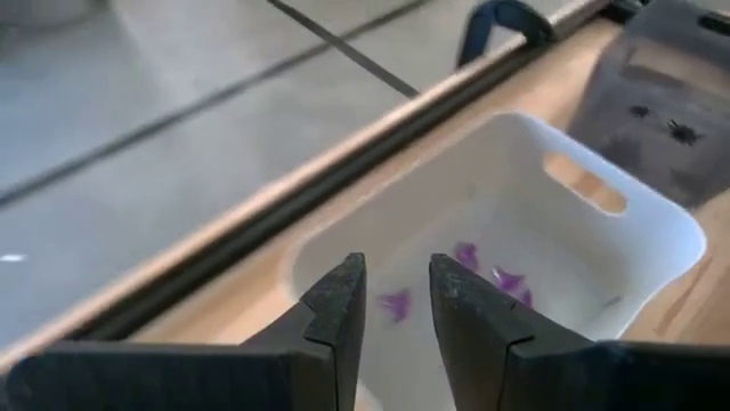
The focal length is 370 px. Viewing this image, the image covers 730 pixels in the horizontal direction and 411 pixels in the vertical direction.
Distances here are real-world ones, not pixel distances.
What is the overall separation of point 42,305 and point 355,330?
1.505 m

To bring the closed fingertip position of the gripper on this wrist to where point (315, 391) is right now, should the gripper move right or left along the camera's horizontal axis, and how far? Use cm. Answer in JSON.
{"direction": "left", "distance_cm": 1.6}

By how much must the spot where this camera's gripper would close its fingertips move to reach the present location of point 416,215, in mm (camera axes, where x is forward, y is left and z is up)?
(147, -24, 15)

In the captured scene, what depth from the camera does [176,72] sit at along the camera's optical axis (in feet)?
6.178

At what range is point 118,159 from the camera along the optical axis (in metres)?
1.521

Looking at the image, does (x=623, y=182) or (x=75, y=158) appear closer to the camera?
(x=623, y=182)

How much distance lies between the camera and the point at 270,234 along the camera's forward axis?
0.281 metres

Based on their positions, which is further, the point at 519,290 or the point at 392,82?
the point at 392,82

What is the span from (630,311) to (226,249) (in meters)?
0.255

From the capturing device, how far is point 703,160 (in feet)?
0.882

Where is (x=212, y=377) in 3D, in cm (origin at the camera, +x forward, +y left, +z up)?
(3.5, 1.5, -1.6)

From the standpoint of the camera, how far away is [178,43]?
204.4 cm

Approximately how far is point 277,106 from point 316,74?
297 millimetres

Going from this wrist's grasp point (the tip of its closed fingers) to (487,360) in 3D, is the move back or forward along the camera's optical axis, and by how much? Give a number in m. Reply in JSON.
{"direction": "back", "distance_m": 0.042}

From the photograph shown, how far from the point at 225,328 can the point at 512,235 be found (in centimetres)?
21.7

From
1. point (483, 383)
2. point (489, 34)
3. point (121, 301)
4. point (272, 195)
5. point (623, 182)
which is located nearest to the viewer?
point (483, 383)

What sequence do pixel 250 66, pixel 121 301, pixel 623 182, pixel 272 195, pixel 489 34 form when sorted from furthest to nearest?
pixel 250 66
pixel 489 34
pixel 272 195
pixel 121 301
pixel 623 182

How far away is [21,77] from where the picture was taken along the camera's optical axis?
1862mm

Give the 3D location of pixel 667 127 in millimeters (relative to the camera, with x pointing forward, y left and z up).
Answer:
(269, -221, 60)

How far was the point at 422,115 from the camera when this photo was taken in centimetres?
34.6

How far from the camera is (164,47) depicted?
202.2 cm

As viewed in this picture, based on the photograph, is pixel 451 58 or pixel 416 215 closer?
pixel 416 215

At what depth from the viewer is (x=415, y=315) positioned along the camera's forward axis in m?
0.245

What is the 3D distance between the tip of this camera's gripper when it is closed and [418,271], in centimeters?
15.8

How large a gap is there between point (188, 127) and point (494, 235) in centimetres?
166.0

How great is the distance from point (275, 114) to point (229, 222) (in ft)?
4.894

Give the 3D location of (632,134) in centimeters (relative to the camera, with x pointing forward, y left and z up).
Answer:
(29.2, -21.1, 5.9)
